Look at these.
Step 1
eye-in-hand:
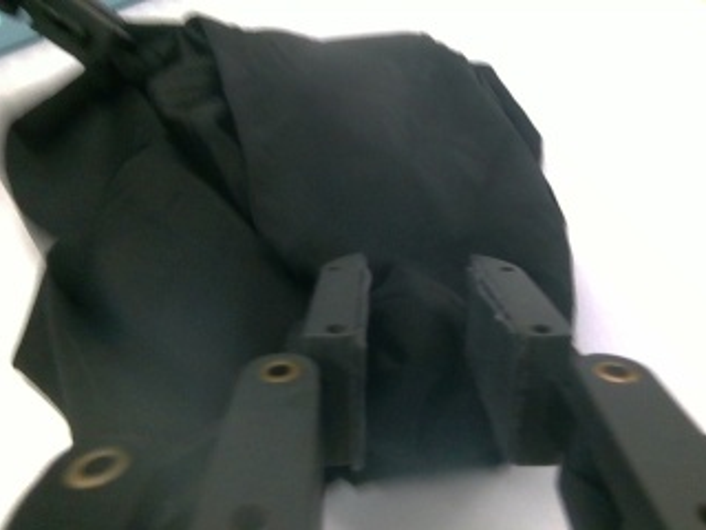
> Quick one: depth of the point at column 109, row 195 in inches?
8
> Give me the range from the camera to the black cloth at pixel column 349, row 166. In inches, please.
7
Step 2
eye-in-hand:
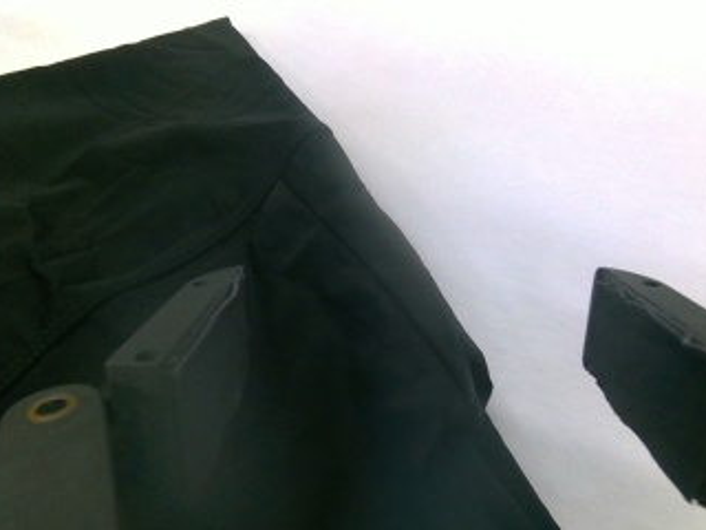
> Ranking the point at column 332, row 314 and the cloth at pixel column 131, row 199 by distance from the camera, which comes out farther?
cloth at pixel column 131, row 199
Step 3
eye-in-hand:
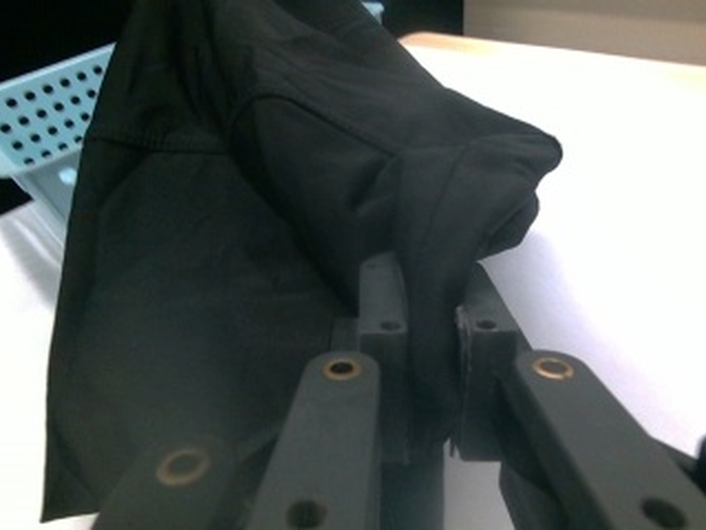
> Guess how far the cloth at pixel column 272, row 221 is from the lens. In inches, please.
8
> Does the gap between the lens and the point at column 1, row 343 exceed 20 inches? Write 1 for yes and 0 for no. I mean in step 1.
0
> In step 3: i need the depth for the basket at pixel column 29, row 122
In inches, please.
16
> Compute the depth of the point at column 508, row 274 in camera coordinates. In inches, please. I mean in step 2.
7
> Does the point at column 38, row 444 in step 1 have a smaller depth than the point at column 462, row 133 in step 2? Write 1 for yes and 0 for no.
1
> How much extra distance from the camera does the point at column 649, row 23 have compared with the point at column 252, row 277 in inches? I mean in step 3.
42
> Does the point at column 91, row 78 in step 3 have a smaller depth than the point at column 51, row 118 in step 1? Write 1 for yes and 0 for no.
0
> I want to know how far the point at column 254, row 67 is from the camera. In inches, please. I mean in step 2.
8
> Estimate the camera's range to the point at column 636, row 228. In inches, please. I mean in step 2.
7
